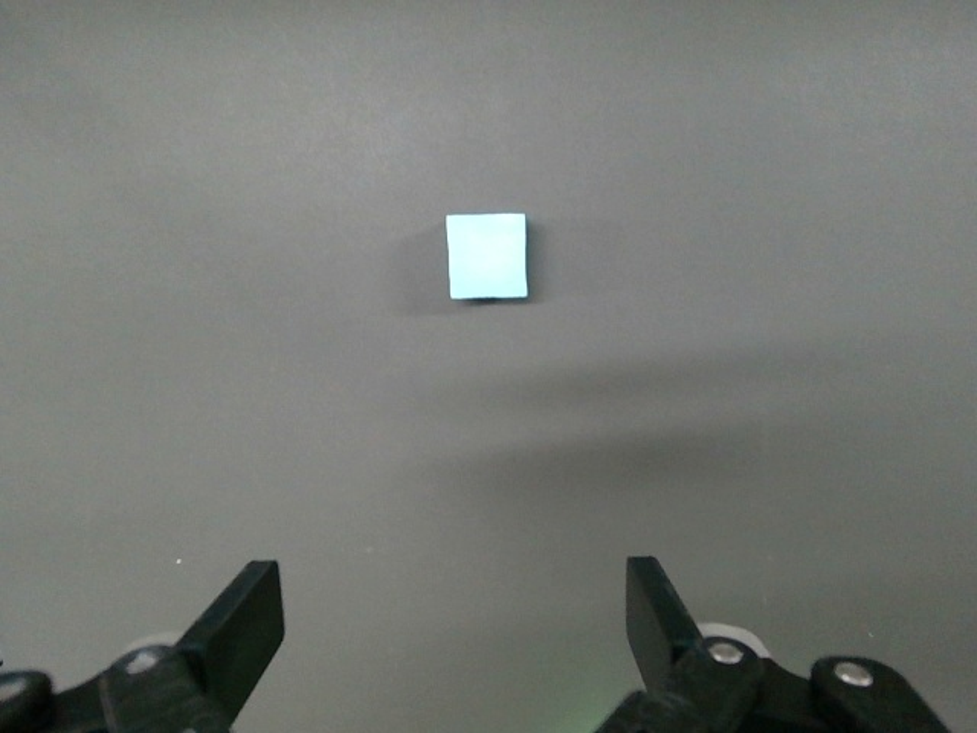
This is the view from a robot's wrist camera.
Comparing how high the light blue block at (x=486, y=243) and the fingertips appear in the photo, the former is higher.
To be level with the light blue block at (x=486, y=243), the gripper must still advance 11.4 in.
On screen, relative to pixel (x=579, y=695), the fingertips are higher.
